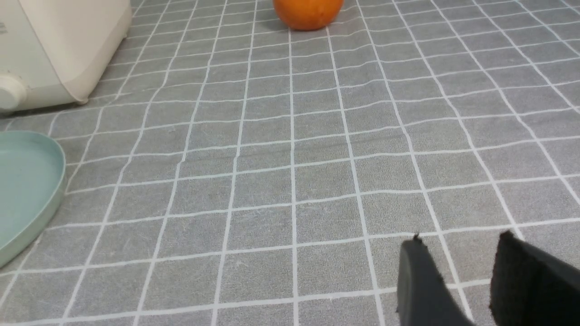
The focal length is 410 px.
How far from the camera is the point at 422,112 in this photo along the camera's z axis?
0.368 meters

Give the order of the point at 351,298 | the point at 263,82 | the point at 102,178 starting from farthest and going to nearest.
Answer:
the point at 263,82, the point at 102,178, the point at 351,298

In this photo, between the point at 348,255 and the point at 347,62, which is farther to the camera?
the point at 347,62

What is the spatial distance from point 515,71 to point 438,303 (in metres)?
0.386

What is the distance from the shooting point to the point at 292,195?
314 millimetres

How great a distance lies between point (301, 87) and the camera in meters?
0.429

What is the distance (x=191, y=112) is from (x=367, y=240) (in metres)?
0.235

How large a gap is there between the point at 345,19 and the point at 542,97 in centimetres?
26.8

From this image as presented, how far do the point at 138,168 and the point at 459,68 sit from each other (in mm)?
323

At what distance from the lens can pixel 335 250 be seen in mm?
271

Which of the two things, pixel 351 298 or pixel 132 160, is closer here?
pixel 351 298

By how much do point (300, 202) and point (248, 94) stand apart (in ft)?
0.561

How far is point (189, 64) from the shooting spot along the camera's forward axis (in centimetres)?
50.0

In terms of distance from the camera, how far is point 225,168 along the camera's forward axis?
34.4 centimetres

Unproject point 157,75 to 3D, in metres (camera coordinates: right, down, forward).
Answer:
(-0.168, -0.113, 0.489)

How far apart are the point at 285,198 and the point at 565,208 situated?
0.625 feet

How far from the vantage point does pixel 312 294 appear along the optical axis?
0.248 meters

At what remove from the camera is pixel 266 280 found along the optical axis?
0.855 ft

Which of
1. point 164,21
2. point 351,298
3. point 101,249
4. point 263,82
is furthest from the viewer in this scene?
point 164,21

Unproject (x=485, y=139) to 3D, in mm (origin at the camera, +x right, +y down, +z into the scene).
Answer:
(151, -25, 332)

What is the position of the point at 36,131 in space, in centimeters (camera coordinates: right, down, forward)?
(-26.6, -3.9, 41.8)

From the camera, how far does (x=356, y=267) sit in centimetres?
25.8

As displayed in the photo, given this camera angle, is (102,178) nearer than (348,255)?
No
